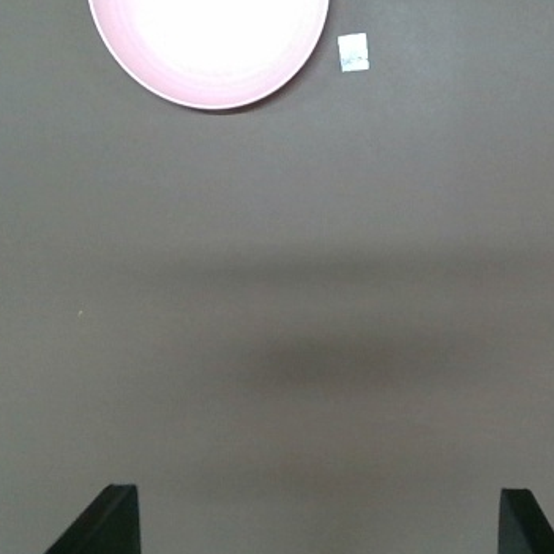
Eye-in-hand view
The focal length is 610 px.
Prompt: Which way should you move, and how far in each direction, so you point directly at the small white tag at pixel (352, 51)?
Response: right by 0.1 inches, up by 8.6 inches

